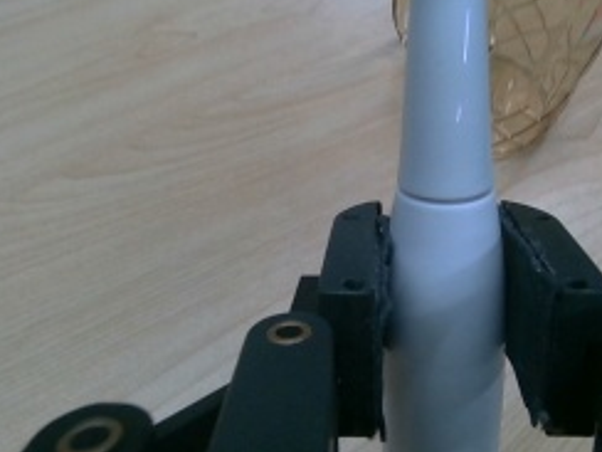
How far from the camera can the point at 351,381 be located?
0.256 feet

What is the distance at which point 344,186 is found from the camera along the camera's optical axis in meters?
0.245

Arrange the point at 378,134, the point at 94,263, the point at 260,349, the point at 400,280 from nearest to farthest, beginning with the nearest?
the point at 260,349
the point at 400,280
the point at 94,263
the point at 378,134

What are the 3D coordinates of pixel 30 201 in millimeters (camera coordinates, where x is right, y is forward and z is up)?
(-115, 252, 11)

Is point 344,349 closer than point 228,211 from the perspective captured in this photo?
Yes

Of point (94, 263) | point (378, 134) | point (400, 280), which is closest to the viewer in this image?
point (400, 280)

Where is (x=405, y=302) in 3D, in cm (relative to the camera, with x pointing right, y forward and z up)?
(1.8, 9.1, -1.3)

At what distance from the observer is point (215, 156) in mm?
257

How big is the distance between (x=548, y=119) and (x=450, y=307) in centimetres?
17.3

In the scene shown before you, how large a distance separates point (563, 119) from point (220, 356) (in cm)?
19.8

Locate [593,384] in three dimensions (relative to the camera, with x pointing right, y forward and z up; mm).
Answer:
(43, 73, -23)

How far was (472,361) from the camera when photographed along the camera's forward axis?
9.1 cm

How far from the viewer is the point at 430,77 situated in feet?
0.283

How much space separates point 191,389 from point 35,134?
5.66 inches

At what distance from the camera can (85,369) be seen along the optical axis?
0.712 ft

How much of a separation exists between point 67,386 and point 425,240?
0.174 meters

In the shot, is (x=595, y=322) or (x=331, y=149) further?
(x=331, y=149)

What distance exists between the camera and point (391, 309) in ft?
0.304

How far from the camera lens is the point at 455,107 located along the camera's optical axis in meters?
0.086

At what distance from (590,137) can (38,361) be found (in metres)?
0.262

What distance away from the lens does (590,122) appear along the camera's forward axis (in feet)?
0.828

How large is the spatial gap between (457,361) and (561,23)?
0.440 ft
